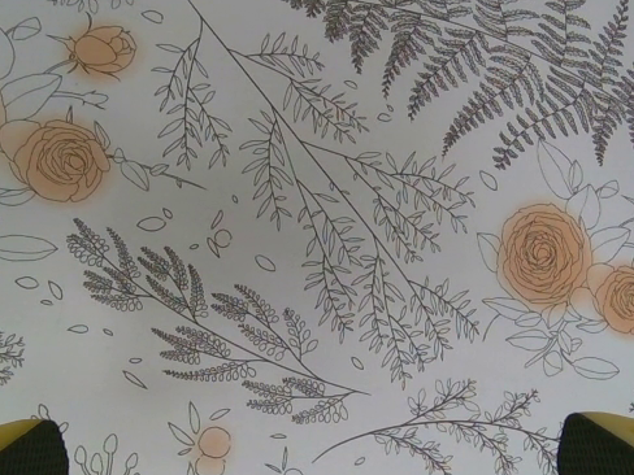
In this image, the depth of point (7, 370) is roughly 15.2 cm.
The distance from the camera to point (598, 389) is 19.6 cm.
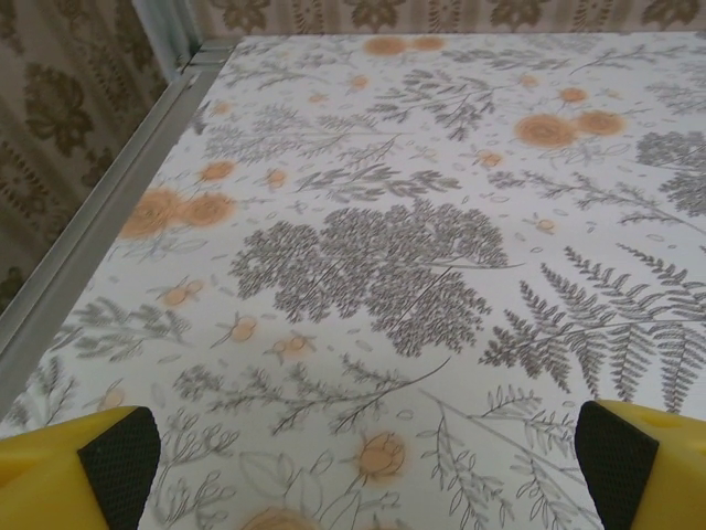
In this image, the depth of point (530, 393) is roughly 19.2 cm.
The distance from the camera to point (628, 102) is 32.3 cm.
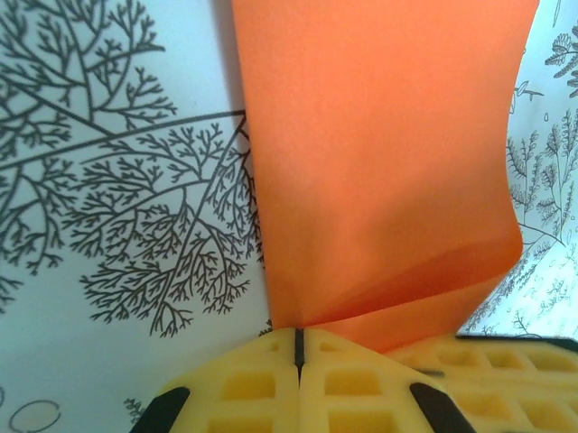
In this image, the depth of point (430, 242) is roughly 11.2 cm.
The distance from the camera to point (340, 144) is 8.0 cm.
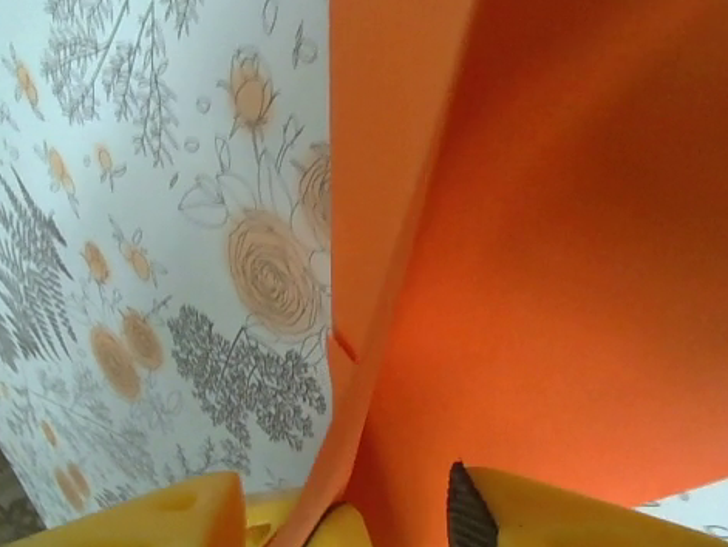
In this image, the depth of point (295, 135) is roughly 15.4 cm.
The distance from the camera to point (490, 502) is 7.7 cm.
